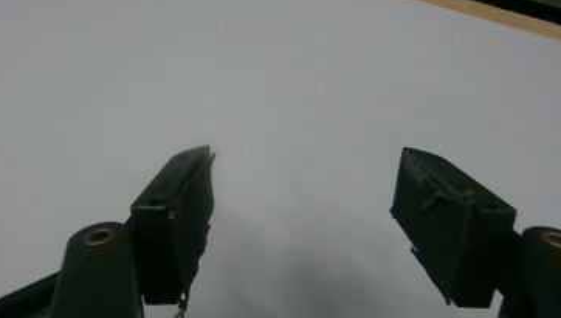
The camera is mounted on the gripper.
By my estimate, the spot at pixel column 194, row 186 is 0.080 meters from the camera.
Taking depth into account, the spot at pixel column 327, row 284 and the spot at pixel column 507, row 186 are 0.132 meters apart.
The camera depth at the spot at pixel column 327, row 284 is 0.155 meters.
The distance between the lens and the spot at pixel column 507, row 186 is 0.205 meters.
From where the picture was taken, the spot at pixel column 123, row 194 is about 0.173 meters away.
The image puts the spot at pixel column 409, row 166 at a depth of 0.094 meters.
